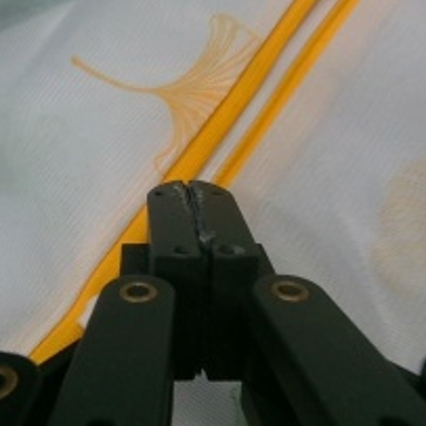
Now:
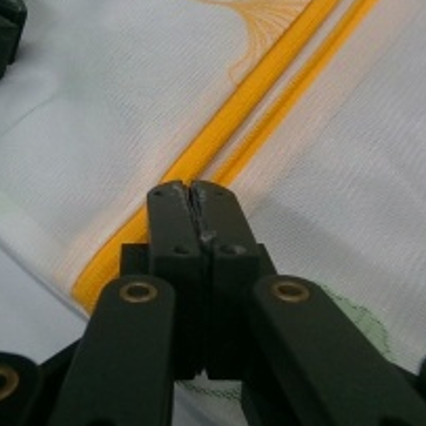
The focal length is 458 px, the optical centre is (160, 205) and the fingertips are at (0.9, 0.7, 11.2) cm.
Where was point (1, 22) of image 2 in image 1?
out of view
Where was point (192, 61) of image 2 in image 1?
[119, 150]
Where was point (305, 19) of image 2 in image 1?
[229, 104]
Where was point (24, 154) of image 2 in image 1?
out of view
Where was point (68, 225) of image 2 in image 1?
out of view
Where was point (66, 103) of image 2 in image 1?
out of view
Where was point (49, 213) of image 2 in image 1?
out of view
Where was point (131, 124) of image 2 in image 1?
[61, 216]
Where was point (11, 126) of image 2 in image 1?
out of view
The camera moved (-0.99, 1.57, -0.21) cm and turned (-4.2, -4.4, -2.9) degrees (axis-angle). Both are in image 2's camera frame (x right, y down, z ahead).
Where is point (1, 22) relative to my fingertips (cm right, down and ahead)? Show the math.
Same point in image 1: out of view, so can't triangulate
Estimated depth ≈ 13.8 cm
Right of the camera = (x − centre x) × depth ÷ focal length = (1 − 160) × 13.8 ÷ 458 = -4.8 cm
Down from the camera = (y − centre y) × depth ÷ focal length = (22 − 205) × 13.8 ÷ 458 = -5.5 cm
Offset = (right, down, depth) − fingertips = (-4.8, -5.5, 13.8) − (0.9, 0.7, 11.2) = (-5.7, -6.2, 2.6) cm
Between the fingers? no
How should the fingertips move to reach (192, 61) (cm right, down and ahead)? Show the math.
Same point in image 1: (119, 150)
Lens distortion: small
With the camera's turn undone = (119, 150) rotated by (4.2, 4.4, 2.9) degrees = (158, 115)
Disparity in y = 115 − 61 = 54 px
Pixels from centre = 115 − 205 = -90 px
Depth = (focal length × move down − pixels from centre × move ahead) ÷ disparity = (458 × 1.57 − (-90) × (-0.21)) ÷ 54 = (719.06 − 18.9) ÷ 54 = 700.16 ÷ 54 = 13.0 cm
Right of the camera = (x − centre x) × depth ÷ focal length = (192 − 160) × 13.0 ÷ 458 = 0.9 cm
Down from the camera = (y − centre y) × depth ÷ focal length = (61 − 205) × 13.0 ÷ 458 = -4.1 cm
Offset = (right, down, depth) − fingertips = (0.9, -4.1, 13.0) − (0.9, 0.7, 11.2) = (0.0, -4.8, 1.8) cm
Between the fingers? no
